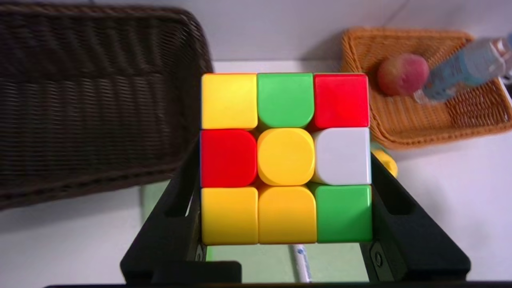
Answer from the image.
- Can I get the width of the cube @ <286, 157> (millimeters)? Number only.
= 18
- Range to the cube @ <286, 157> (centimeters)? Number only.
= 8.1
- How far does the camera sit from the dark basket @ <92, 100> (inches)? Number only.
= 13.3
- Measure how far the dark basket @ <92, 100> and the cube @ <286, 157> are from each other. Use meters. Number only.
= 0.346
